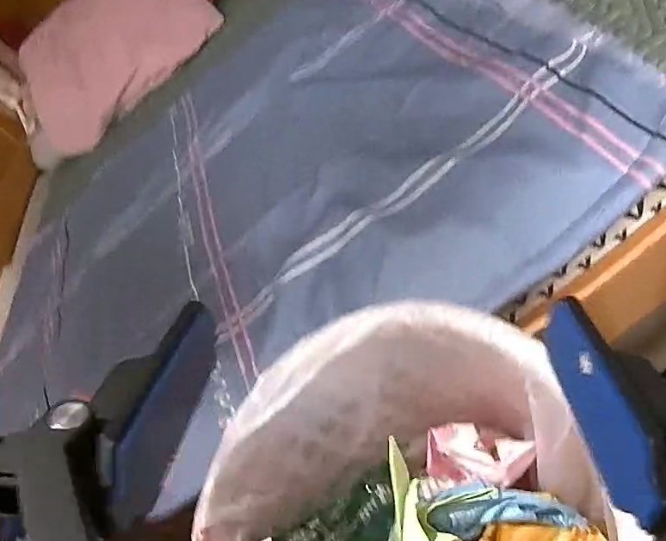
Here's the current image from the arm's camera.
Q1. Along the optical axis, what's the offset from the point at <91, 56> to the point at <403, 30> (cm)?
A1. -48.3

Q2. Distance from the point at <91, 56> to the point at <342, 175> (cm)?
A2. 88.1

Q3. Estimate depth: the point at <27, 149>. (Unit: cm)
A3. 124.0

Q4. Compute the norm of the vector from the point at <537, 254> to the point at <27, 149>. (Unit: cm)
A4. 135.5

